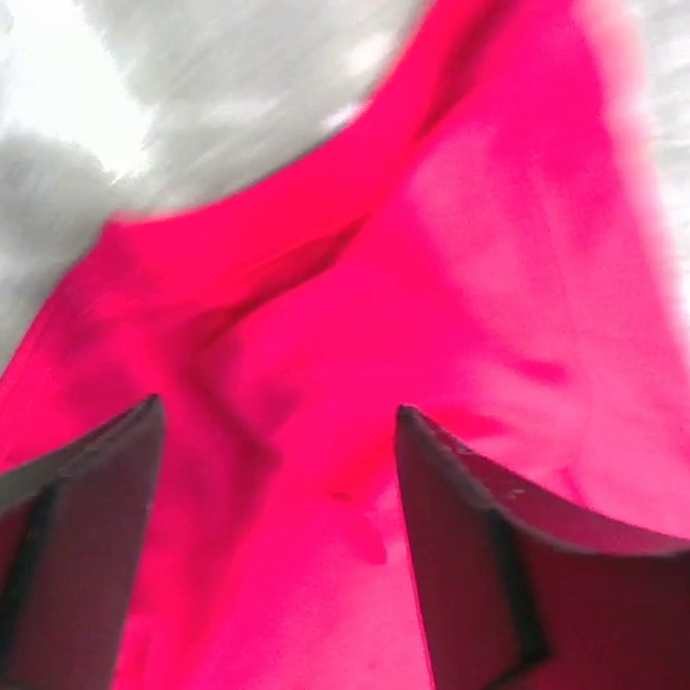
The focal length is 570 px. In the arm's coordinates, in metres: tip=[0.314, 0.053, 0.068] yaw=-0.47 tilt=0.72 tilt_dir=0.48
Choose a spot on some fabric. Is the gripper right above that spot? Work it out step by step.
Fabric: at (454, 261)
Where the gripper would land: (211, 353)
Error right in the picture ≈ 0.096 m
Error up in the picture ≈ 0.027 m
Picture right, in the arm's axes = (cos(yaw), sin(yaw)) = (cos(-0.47), sin(-0.47)) = (0.892, -0.453)
Picture up, in the arm's axes = (-sin(yaw), cos(yaw)) = (0.453, 0.892)
Move = error right × picture right + error up × picture up = 0.096 × (0.892, -0.453) + 0.027 × (0.453, 0.892) = (0.098, -0.019) m
Goal = tip + move = (0.314, 0.053) + (0.098, -0.019) = (0.412, 0.034) m
Distance to move = √(0.098² + (-0.019)²) = 0.100 m
Lined up (within 0.02 m)? 0.100 ≥ 0.02, so no
